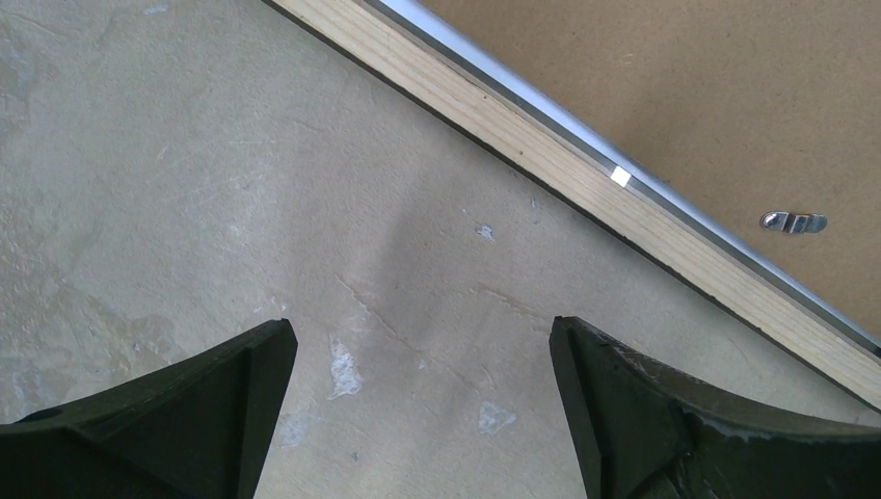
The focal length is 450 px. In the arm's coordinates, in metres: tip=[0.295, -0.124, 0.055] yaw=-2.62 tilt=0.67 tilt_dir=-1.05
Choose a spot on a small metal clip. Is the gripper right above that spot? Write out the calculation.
Small metal clip: at (793, 220)
Spot straight below the gripper: (428, 297)
Error right in the image ≈ 0.149 m
Error up in the image ≈ 0.034 m
Image right, in the arm's axes = (cos(yaw), sin(yaw)) = (cos(-2.62), sin(-2.62)) = (-0.867, -0.498)
Image up, in the arm's axes = (-sin(yaw), cos(yaw)) = (0.498, -0.867)
Move = error right * image right + error up * image up = 0.149 * (-0.867, -0.498) + 0.034 * (0.498, -0.867) = (-0.112, -0.104) m
Target = tip + move = (0.295, -0.124) + (-0.112, -0.104) = (0.183, -0.228) m
Distance to move = sqrt((-0.112)^2 + (-0.104)^2) = 0.153 m
Lined up (within 0.02 m)? 0.153 >= 0.02, so no
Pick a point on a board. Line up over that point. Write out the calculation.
Board: at (675, 94)
Spot straight below the gripper: (428, 297)
Error right in the image ≈ 0.094 m
Error up in the image ≈ 0.082 m
Image right, in the arm's axes = (cos(yaw), sin(yaw)) = (cos(-2.62), sin(-2.62)) = (-0.867, -0.498)
Image up, in the arm's axes = (-sin(yaw), cos(yaw)) = (0.498, -0.867)
Move = error right * image right + error up * image up = 0.094 * (-0.867, -0.498) + 0.082 * (0.498, -0.867) = (-0.041, -0.118) m
Target = tip + move = (0.295, -0.124) + (-0.041, -0.118) = (0.254, -0.242) m
Distance to move = sqrt((-0.041)^2 + (-0.118)^2) = 0.125 m
Already lined up (within 0.02 m)? 0.125 >= 0.02, so no
